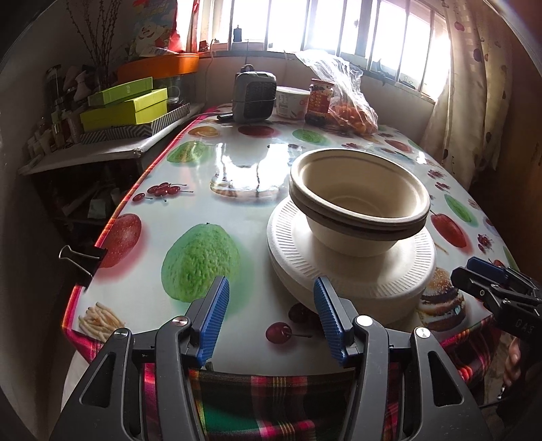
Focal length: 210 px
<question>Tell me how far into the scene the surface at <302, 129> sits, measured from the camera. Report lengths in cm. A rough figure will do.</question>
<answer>The surface at <302, 129> sits 48 cm from the camera.</answer>
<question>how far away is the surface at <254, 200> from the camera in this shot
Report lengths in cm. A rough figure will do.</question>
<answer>The z-distance from the camera to the surface at <254, 200> is 25 cm.</answer>
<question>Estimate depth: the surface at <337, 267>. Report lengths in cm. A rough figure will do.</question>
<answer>In this image, the depth of the surface at <337, 267> is roughly 17 cm.</answer>
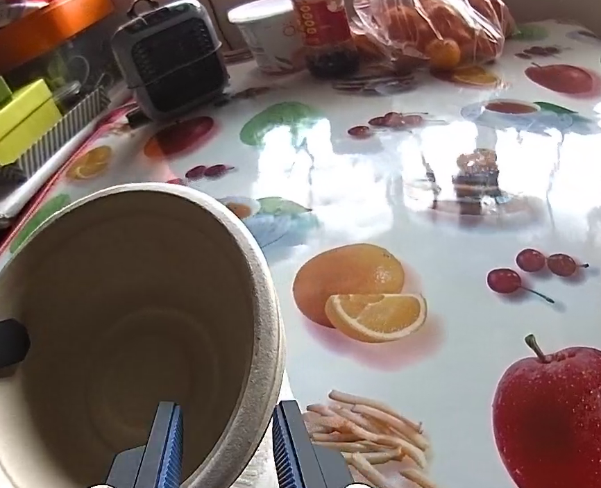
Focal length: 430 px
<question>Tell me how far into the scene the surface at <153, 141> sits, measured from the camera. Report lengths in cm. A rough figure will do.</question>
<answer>The surface at <153, 141> sits 46 cm from the camera.</answer>
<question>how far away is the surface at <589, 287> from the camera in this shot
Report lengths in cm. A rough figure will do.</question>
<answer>The z-distance from the camera to the surface at <589, 287> is 20 cm.</answer>
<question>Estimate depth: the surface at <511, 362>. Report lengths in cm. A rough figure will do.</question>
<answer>In this image, the depth of the surface at <511, 362> is roughly 19 cm.</answer>
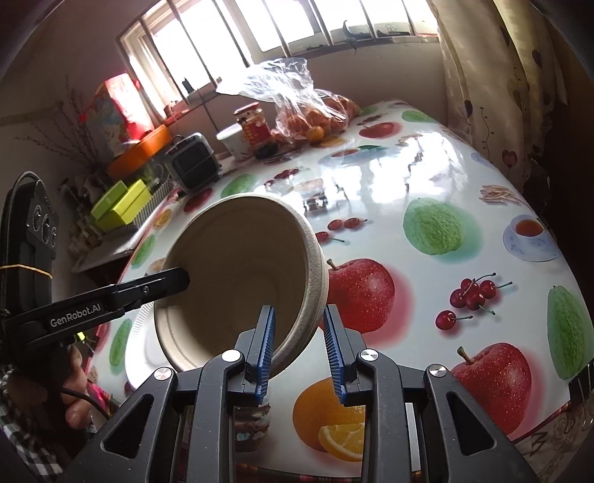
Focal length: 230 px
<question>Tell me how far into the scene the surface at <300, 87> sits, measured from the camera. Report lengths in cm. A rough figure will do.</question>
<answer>The surface at <300, 87> sits 46 cm from the camera.</answer>
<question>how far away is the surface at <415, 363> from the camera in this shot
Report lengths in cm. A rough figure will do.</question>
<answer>The z-distance from the camera to the surface at <415, 363> is 14 cm.</answer>
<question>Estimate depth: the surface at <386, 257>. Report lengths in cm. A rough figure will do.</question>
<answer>In this image, the depth of the surface at <386, 257> is roughly 22 cm.</answer>
